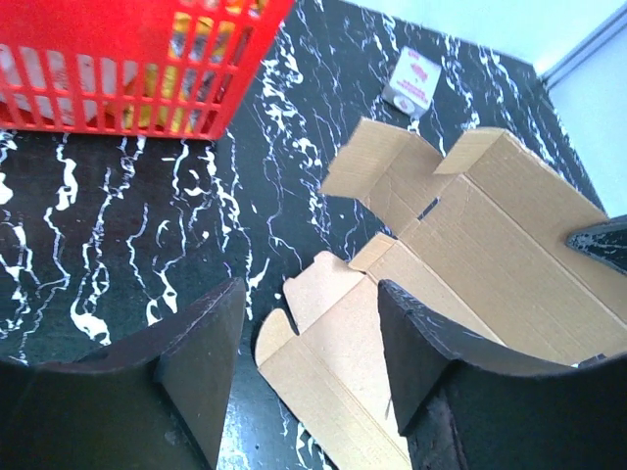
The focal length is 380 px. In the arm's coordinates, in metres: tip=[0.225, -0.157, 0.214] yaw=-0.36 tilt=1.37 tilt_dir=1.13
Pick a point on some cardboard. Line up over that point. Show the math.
Cardboard: pixel (486, 258)
Where the gripper would land: (218, 367)
Offset right in the image ≈ 0.181 m
Offset up in the image ≈ 0.077 m
Image right, in the arm's axes = (cos(yaw), sin(yaw)) = (cos(-0.36), sin(-0.36)) = (0.936, -0.352)
Image up, in the arm's axes = (-sin(yaw), cos(yaw)) = (0.352, 0.936)
Move = offset right · image right + offset up · image up = 0.181 · (0.936, -0.352) + 0.077 · (0.352, 0.936) = (0.197, 0.008) m
Goal = tip + move = (0.225, -0.157) + (0.197, 0.008) = (0.422, -0.149) m
Length of the move = √(0.197² + 0.008²) = 0.197 m
Lined up to begin with (within 0.02 m)? 0.197 ≥ 0.02, so no
